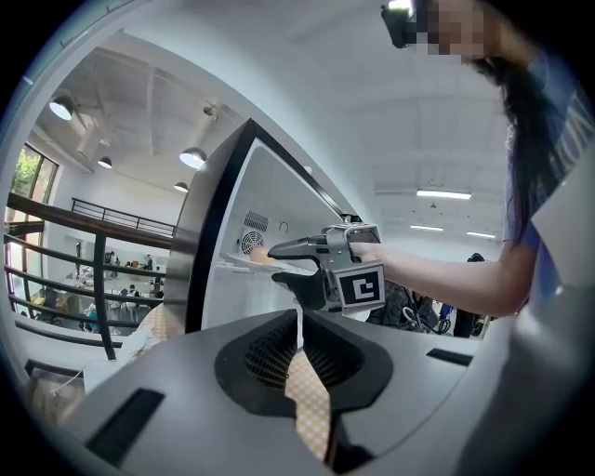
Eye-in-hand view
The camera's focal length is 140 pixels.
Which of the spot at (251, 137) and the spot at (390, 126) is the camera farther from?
The spot at (390, 126)
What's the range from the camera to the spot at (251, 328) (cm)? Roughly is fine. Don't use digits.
Seven centimetres
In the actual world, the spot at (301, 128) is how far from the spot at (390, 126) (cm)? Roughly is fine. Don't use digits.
Two hundred centimetres
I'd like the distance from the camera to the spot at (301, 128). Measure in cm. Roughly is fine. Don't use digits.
One hundred thirty-four centimetres
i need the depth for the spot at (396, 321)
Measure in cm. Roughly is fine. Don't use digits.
Eighty-five centimetres
